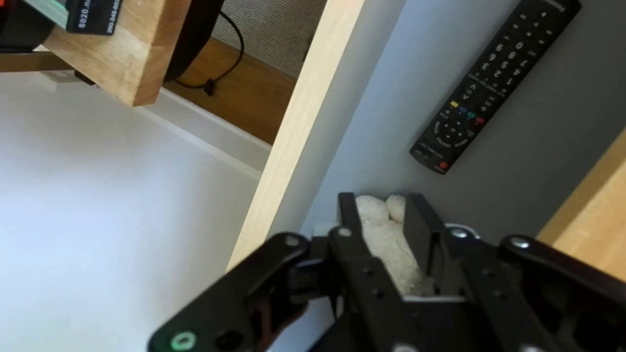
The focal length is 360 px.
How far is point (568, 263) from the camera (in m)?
0.107
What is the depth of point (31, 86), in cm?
93.7
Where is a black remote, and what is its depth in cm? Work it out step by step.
Location: (540, 18)
Edge pixels: (476, 63), (511, 92)
Size in the image = √((511 − 476)² + (92 − 63)²) = 45 px
Actual size ≈ 4.7 cm
Depth = focal length × actual size / size in the image = 360 × 4.7 / 45 = 37.6 cm
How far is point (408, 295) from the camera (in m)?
0.434
